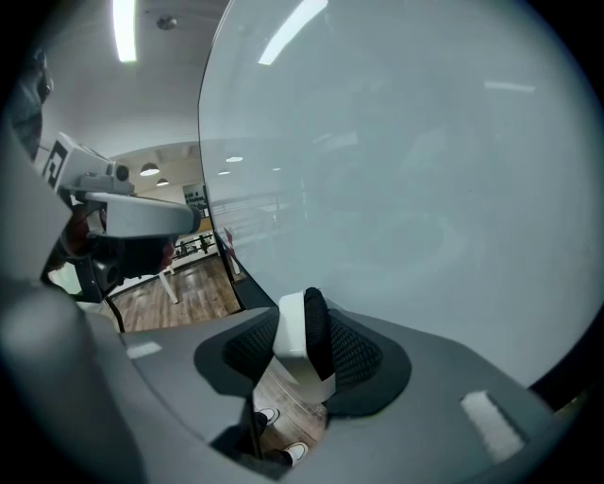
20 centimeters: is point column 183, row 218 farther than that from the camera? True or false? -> False
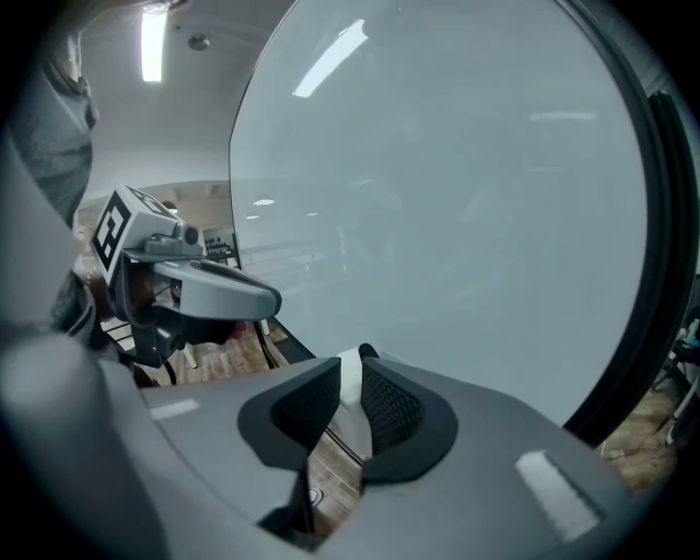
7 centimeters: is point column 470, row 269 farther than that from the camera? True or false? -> True
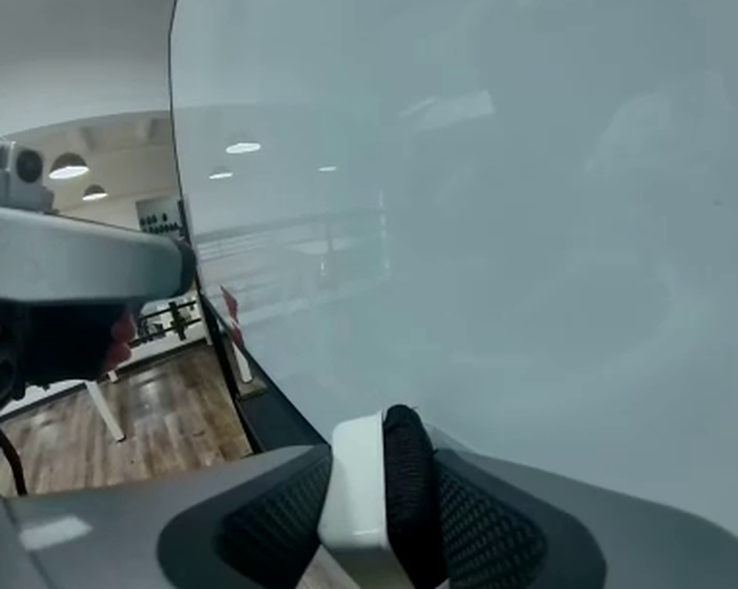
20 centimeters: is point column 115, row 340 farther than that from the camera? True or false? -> False
